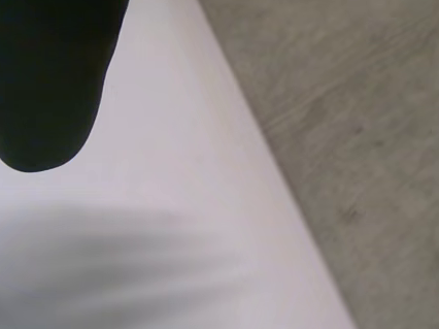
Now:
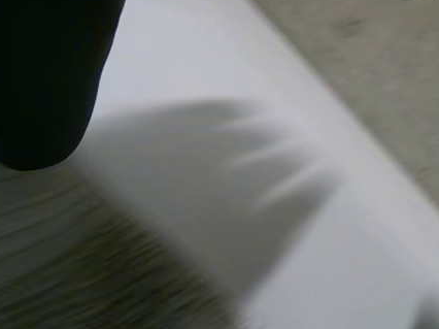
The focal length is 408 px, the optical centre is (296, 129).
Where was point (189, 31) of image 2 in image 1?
[230, 220]
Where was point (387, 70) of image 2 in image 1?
[370, 259]
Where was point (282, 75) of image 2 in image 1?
[286, 250]
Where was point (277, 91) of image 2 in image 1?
[277, 268]
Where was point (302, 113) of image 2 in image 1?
[291, 288]
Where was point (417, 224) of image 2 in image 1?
out of view
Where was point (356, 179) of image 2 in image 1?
out of view
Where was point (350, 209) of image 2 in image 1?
out of view
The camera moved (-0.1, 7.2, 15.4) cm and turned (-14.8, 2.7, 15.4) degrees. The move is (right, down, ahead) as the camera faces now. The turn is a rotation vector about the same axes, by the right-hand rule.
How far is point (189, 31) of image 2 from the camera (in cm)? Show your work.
Match in image 1: (230, 220)
Lens distortion: small
Without the rotation = (230, 220) rotated by (14.8, -2.7, -15.4) degrees = (225, 131)
Disparity in y = 131 - 31 = 100 px
Pixels from centre = 131 - 129 = 2 px
Depth = (focal length * move down - pixels from centre * move ahead) / disparity = (408 * 7.2 - 2 * 15.4) / 100 = (2937.6 - 30.8) / 100 = 2906.8 / 100 = 29.1 cm
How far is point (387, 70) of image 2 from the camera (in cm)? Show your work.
Match in image 1: (370, 259)
Lens distortion: small
Without the rotation = (370, 259) rotated by (14.8, -2.7, -15.4) degrees = (364, 130)
Disparity in y = 130 - 70 = 60 px
Pixels from centre = 130 - 129 = 1 px
Depth = (focal length * move down - pixels from centre * move ahead) / disparity = (408 * 7.2 - 1 * 15.4) / 60 = (2937.6 - 15.4) / 60 = 2922.2 / 60 = 48.7 cm
